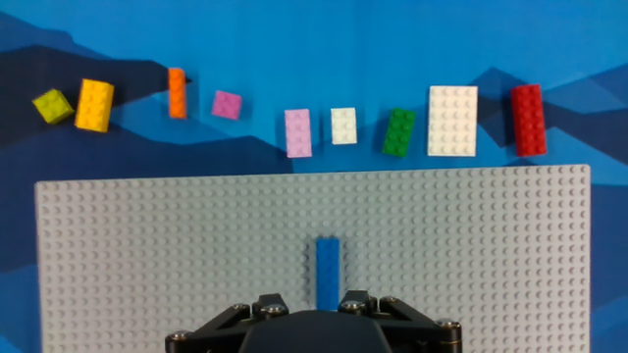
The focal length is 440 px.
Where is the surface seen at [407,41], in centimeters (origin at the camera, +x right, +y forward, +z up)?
(6.3, 31.0, 9.9)

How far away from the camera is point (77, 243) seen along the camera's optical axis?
0.306m

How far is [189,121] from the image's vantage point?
1.007 feet

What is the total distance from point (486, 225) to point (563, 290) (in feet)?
0.238

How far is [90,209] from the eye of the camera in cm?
30.5

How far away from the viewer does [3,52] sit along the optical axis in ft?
0.989

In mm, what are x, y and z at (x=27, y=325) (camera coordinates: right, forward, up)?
(-202, 309, -99)

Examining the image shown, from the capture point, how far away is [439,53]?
0.311m

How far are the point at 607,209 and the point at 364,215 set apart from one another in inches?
6.88

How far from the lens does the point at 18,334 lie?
309 mm

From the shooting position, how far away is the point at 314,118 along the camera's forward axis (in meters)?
0.310

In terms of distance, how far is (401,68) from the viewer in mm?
310

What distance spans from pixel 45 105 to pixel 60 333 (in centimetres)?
15.7

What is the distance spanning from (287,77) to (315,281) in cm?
14.4

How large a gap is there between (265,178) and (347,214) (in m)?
0.063

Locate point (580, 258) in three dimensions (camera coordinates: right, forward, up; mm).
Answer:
(187, 317, -54)

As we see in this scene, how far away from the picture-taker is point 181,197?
0.308m

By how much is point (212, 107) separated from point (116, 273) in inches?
5.26
